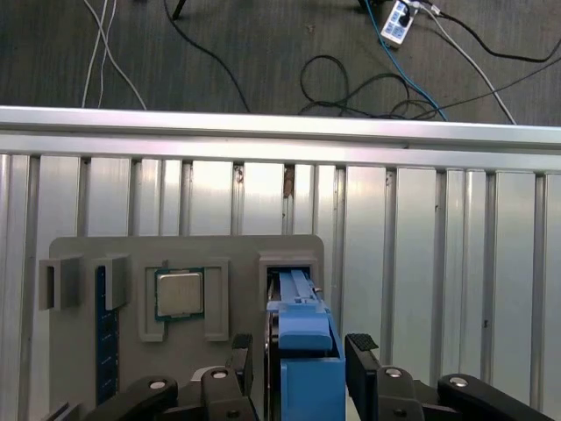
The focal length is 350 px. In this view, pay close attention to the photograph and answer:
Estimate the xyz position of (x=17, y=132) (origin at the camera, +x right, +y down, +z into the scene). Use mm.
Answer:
(-207, -65, 273)

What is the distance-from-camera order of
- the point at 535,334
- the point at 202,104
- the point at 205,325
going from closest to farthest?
the point at 205,325, the point at 535,334, the point at 202,104

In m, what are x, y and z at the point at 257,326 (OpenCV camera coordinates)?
(-0.016, 0.084, 0.259)

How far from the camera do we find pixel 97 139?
0.273 m

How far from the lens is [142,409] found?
9.5 cm

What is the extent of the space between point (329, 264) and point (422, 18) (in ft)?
3.876

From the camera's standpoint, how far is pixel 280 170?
10.74 inches

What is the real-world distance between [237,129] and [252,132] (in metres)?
0.011

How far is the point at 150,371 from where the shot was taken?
0.848 ft

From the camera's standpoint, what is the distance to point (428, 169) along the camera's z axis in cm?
27.5

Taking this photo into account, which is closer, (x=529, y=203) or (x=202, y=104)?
(x=529, y=203)

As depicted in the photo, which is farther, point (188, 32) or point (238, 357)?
point (188, 32)

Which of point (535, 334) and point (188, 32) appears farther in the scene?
point (188, 32)

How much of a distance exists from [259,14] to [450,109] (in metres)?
0.697

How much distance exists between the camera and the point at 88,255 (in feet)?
0.855

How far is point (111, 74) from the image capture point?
1.122 metres

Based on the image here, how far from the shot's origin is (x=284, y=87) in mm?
1124

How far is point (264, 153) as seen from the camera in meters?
0.273

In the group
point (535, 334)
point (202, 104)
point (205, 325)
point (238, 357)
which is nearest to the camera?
point (238, 357)

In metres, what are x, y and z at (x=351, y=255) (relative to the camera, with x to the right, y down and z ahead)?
(0.057, 0.032, 0.272)

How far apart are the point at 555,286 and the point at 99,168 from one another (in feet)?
1.220

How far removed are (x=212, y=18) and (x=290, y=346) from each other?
1.233 meters

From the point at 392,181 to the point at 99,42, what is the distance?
120.8 cm
